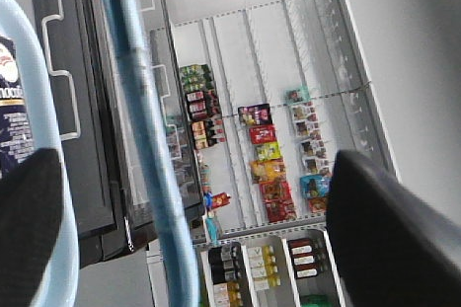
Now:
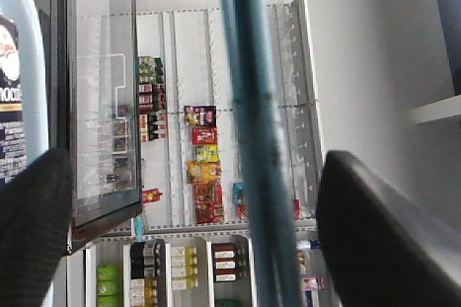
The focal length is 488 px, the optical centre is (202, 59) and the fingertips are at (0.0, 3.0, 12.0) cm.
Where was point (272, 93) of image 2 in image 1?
[138, 48]
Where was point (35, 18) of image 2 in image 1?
[32, 34]
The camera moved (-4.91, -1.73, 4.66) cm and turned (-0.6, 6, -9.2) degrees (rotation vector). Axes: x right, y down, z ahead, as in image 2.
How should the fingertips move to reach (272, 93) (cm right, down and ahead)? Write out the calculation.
In image 1: (138, 48)
Lens distortion: small
Without the rotation = (138, 48) rotated by (0.6, -6, 9.2) degrees = (88, 28)
Shift in x = 88 - 272 = -184 px
Pixels from centre = 88 - 202 = -114 px
Depth = (focal length × move right - pixels from centre × move ahead) / shift = (488 × (-4.91) - (-114) × 4.66) / (-184) = (-2396.08 - (-531.24)) / (-184) = -1864.84 / (-184) = 10.1 cm
Right of the camera = (x - centre x) × depth / focal length = (272 - 202) × 10.1 / 488 = 1.4 cm
Down from the camera = (y - centre y) × depth / focal length = (93 - 59) × 10.1 / 488 = 0.7 cm
Offset = (right, down, depth) - fingertips = (1.4, 0.7, 10.1) - (0.0, 3.0, 12.0) = (1.4, -2.3, -1.9) cm
Is that point where the fingertips would close? no
